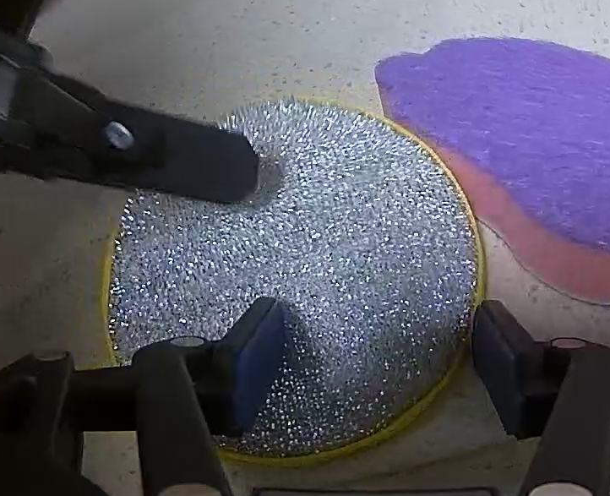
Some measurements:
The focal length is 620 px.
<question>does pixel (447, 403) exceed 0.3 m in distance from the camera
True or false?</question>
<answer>false</answer>
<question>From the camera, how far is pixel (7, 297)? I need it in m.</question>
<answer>0.225 m</answer>
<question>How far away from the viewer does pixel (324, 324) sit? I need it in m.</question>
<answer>0.146 m</answer>
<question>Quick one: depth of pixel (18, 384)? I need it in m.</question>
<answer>0.083 m</answer>
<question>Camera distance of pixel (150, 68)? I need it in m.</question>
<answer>0.292 m</answer>
